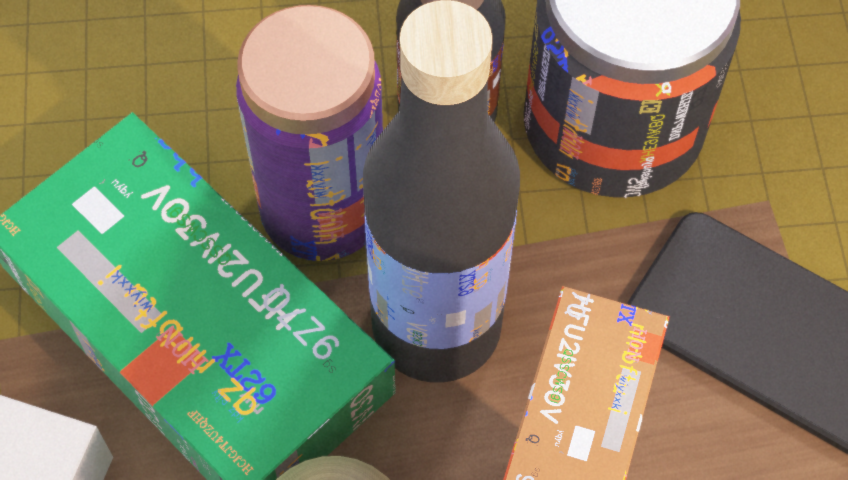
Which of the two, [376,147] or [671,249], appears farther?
[671,249]

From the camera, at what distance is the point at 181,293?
0.666 meters

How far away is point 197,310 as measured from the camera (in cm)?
66.3

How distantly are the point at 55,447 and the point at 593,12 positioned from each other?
289 mm

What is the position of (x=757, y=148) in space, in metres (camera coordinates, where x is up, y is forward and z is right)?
(0.045, 0.748, 0.163)

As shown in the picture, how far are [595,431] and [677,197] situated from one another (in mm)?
277

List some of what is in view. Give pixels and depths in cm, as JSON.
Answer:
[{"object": "bottle", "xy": [440, 203], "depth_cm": 55.3}]

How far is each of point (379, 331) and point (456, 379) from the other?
4.4 centimetres

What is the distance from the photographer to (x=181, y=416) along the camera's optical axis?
2.102ft

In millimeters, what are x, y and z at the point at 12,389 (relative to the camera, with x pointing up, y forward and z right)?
(-67, 689, -185)

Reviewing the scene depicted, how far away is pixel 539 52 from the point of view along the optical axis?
26.59 inches

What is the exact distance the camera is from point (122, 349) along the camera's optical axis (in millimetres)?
654

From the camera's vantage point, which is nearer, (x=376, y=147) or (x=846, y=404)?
(x=376, y=147)

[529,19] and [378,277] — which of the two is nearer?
[378,277]

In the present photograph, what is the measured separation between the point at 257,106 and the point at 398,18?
0.106m

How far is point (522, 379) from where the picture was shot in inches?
27.28

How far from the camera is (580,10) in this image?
0.647m

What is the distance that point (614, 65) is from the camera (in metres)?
0.638
